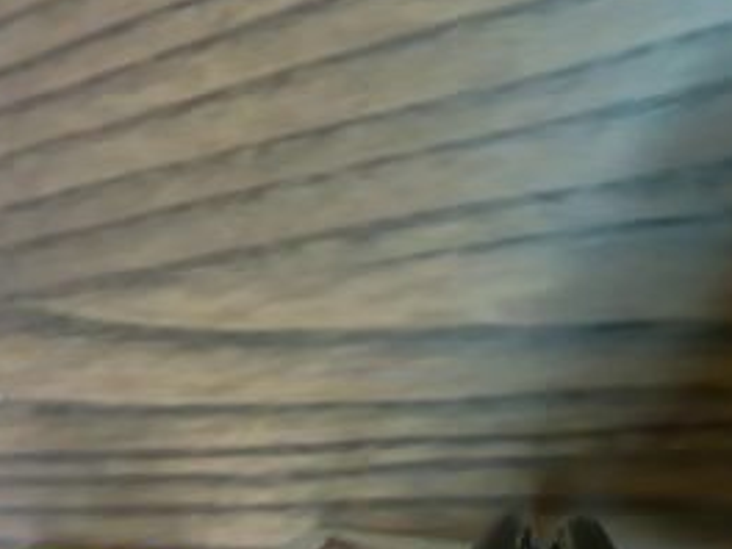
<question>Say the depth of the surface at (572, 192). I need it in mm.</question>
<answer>109</answer>
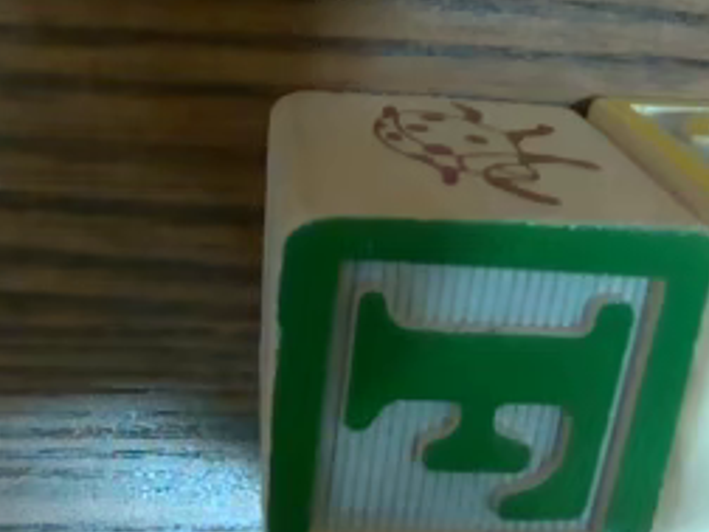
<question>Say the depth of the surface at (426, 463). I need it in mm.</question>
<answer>66</answer>
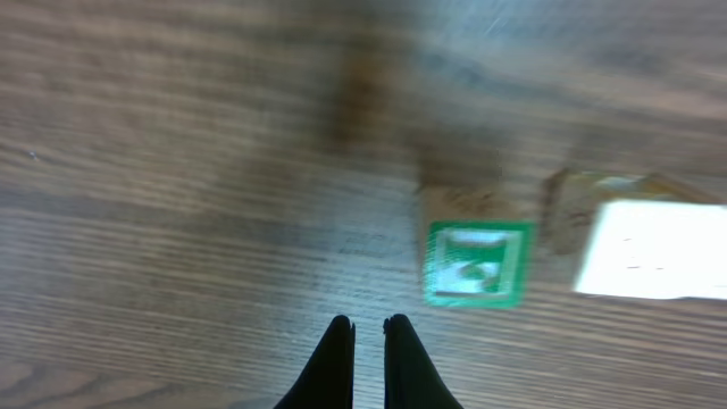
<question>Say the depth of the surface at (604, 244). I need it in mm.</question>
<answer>105</answer>
